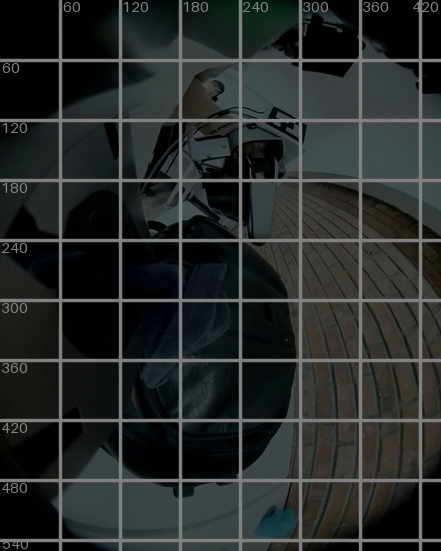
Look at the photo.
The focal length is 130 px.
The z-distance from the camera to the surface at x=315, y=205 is 775 millimeters.
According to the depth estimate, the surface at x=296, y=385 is 317 millimeters from the camera.
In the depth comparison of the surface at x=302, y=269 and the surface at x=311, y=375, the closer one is the surface at x=311, y=375.
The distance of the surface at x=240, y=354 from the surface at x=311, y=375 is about 402 millimeters.
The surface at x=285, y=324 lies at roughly 198 millimeters from the camera.
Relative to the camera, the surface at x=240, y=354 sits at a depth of 128 millimeters.
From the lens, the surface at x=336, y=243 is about 499 millimeters away.
